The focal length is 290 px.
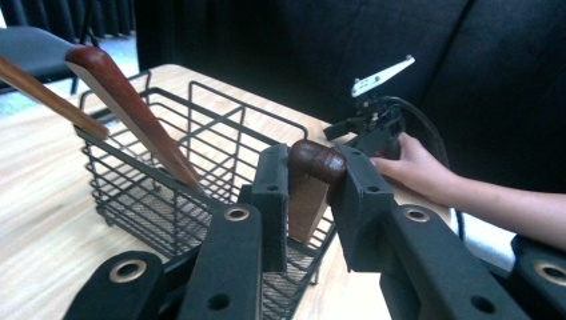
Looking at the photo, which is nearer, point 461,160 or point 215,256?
point 215,256

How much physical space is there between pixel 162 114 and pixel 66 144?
14.6cm

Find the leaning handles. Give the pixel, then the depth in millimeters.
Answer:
(127, 106), 118 millimeters

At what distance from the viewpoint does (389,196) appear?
0.07 m

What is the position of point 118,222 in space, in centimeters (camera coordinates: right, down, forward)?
(-16.5, 6.2, 28.8)

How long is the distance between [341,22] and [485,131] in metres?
0.70

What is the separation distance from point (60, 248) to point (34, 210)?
60mm

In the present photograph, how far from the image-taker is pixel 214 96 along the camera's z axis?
1.806 ft

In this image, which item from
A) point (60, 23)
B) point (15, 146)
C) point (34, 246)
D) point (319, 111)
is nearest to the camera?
point (34, 246)

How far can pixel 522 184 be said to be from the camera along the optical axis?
1.10m

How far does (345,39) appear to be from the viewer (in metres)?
1.18

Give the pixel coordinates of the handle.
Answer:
[314, 166]

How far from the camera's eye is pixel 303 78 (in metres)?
1.33

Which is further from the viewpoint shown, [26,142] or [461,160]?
[461,160]

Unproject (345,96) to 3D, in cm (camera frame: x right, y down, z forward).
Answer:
(27.4, -28.2, 128.3)

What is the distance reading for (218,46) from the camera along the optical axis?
1478 mm

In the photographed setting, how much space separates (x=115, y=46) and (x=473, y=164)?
2.47m

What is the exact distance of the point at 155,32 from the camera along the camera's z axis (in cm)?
132.3

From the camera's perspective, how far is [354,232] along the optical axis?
0.263 ft

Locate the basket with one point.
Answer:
(199,143)
